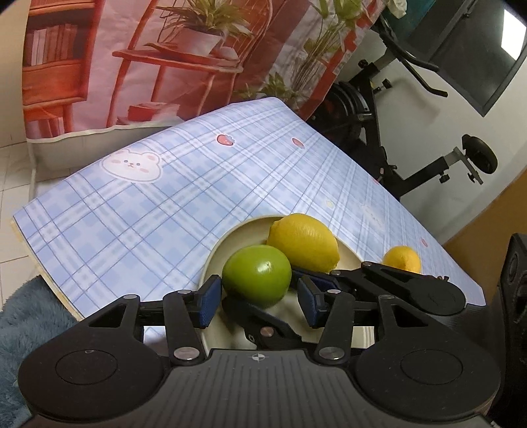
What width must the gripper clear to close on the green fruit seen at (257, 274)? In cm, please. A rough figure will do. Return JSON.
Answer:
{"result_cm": 4}
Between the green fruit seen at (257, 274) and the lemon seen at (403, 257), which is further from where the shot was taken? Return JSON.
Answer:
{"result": "lemon"}
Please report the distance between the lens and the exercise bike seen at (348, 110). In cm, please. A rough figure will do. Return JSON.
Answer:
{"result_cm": 108}
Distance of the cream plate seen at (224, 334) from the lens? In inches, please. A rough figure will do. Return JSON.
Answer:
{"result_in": 6}
